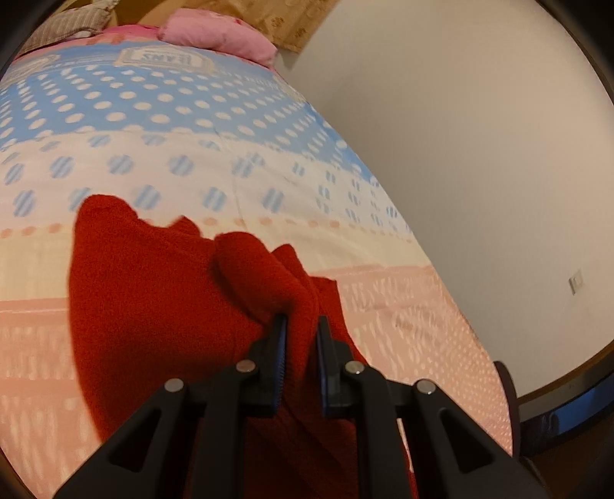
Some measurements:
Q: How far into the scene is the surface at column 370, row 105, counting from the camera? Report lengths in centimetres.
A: ~127.8 centimeters
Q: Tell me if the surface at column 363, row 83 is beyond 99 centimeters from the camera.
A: yep
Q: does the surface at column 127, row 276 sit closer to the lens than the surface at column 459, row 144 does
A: yep
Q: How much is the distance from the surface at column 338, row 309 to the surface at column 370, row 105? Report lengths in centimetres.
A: ~158.8 centimeters
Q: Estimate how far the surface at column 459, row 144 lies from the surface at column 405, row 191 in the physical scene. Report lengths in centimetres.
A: ~42.8 centimeters
